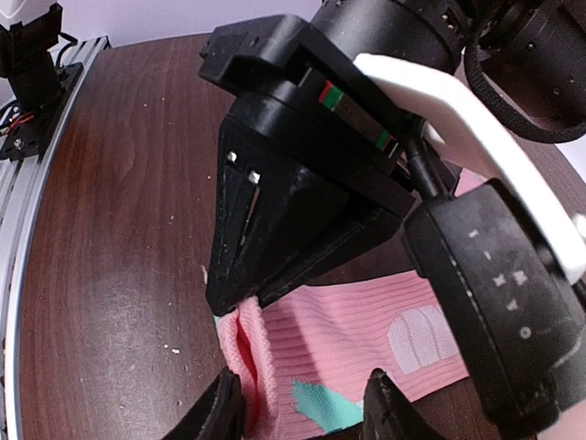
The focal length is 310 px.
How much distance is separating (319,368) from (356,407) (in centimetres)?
3.1

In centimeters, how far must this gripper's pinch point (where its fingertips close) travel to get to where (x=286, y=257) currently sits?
4.3

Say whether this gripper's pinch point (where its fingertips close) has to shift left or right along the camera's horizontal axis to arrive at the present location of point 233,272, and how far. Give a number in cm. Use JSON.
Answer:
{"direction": "left", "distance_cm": 2.5}

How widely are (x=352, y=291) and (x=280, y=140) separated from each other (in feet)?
0.498

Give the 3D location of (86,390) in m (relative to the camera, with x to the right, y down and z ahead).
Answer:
(-0.133, 0.108, 0.143)

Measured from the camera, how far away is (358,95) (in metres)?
0.074

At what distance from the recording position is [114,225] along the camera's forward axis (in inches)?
8.45

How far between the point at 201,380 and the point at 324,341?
0.077 m

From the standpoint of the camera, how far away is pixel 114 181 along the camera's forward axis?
23.9cm

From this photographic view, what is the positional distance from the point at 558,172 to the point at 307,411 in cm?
46.3

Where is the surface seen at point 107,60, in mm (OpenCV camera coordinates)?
(-288, -239, 369)

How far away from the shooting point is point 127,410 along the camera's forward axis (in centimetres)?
14.2

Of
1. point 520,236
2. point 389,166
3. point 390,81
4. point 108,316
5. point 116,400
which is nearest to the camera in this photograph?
point 520,236

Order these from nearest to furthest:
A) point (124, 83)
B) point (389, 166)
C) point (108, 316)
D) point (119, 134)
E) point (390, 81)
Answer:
point (390, 81)
point (389, 166)
point (108, 316)
point (119, 134)
point (124, 83)

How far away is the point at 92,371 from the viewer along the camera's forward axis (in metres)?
0.151

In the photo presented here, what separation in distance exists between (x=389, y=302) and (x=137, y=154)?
24.9 cm

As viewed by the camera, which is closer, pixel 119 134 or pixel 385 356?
pixel 385 356

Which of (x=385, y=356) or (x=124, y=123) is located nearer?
(x=385, y=356)

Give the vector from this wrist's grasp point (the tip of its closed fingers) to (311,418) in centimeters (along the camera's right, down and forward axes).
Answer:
(0.5, 4.5, 4.1)

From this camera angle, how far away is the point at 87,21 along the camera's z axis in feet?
1.264

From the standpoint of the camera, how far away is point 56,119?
0.897 ft

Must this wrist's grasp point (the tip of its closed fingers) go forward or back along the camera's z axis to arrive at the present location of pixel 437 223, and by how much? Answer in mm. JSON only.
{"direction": "back", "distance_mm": 37}

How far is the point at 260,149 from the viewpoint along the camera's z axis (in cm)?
9.1

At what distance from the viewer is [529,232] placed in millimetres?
43

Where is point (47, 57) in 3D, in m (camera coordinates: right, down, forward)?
(-0.291, -0.187, 0.245)

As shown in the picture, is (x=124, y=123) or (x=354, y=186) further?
(x=124, y=123)

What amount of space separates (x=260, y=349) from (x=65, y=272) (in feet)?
0.589
